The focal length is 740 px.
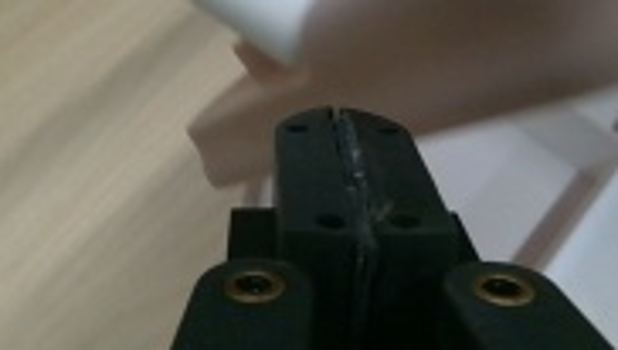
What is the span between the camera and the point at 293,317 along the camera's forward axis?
0.229ft

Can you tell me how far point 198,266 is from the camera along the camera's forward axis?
0.330m

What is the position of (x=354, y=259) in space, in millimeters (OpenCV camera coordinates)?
(5, 9, 83)

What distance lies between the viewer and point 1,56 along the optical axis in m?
0.371

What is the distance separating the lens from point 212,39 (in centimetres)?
39.2

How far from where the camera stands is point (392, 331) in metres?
0.084

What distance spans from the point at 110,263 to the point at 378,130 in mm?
238

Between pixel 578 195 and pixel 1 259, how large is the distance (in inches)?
9.37

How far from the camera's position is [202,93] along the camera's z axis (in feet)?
1.229

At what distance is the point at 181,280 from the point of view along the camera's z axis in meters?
0.327

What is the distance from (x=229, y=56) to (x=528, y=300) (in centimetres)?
32.9

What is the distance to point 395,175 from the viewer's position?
95 millimetres

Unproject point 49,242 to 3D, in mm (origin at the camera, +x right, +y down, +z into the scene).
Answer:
(-117, 30, 327)

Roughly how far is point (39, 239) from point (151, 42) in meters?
0.122

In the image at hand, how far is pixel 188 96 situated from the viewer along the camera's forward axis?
0.373m

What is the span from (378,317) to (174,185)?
274 mm

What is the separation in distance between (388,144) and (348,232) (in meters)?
0.027

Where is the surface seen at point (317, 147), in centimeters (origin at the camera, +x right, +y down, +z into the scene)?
(0.1, -0.4, 10.6)
